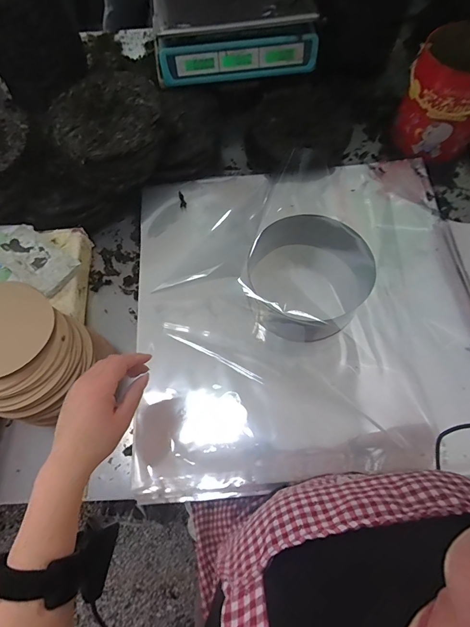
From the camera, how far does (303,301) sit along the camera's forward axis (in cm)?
78.3

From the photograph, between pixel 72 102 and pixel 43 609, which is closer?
pixel 43 609

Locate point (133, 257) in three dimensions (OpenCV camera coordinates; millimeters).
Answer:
(-198, -108, 677)

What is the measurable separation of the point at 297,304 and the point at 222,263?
11.12 inches

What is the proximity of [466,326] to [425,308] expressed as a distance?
0.225 feet

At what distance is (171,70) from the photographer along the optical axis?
0.733 meters

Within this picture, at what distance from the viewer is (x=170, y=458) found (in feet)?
1.683

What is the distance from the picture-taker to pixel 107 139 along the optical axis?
24.01 inches

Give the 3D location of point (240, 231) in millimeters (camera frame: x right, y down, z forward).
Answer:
(9, -150, 638)

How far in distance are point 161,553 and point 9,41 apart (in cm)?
136.5

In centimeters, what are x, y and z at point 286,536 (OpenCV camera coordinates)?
(3.7, 16.1, 25.0)

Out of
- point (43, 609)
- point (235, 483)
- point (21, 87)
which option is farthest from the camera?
point (21, 87)

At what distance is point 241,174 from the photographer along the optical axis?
76.4cm

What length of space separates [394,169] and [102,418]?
74.4 centimetres

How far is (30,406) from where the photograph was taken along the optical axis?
450mm

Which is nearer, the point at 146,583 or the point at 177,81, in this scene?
the point at 177,81

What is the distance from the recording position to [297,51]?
29.02 inches

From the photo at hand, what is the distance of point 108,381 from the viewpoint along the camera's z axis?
36.1 centimetres

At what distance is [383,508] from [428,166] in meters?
0.741

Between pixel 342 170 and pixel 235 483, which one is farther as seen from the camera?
pixel 342 170

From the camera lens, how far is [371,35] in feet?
2.745

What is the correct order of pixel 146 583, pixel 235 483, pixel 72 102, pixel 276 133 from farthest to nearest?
pixel 146 583, pixel 276 133, pixel 72 102, pixel 235 483

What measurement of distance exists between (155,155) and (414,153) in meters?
0.566
